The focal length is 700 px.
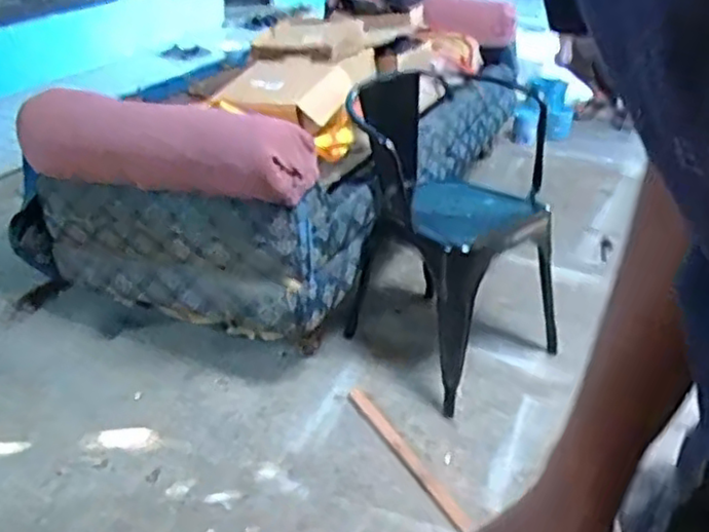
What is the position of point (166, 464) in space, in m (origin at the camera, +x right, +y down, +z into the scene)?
(-0.428, 0.451, 1.551)

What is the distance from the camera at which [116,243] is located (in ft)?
5.646

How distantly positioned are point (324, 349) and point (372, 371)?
0.554 ft

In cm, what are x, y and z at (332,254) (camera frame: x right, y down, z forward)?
(-5.7, -2.9, 168.0)

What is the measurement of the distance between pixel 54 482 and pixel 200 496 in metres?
0.327

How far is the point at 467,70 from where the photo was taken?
2709 mm

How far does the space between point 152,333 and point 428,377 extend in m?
0.786

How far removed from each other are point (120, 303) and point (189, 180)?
1.973ft

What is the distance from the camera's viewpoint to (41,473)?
1.498m

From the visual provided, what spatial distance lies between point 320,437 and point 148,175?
29.11 inches

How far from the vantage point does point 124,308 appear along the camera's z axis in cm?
200.7

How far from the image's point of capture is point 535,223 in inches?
69.88

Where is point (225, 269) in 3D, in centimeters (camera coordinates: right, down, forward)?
(-32.1, 0.9, 169.6)

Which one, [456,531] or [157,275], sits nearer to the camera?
[456,531]

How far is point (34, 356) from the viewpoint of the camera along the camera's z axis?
185.5cm

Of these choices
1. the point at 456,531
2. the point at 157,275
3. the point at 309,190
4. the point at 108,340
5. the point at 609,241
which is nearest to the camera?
the point at 456,531

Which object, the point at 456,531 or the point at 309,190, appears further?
the point at 309,190

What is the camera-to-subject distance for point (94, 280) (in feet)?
6.395

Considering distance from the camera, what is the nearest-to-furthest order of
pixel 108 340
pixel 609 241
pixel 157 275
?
pixel 157 275 → pixel 108 340 → pixel 609 241

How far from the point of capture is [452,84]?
2528mm

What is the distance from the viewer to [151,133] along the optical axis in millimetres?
1674

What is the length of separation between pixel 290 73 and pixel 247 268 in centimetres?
52.2

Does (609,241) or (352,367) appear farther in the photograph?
(609,241)
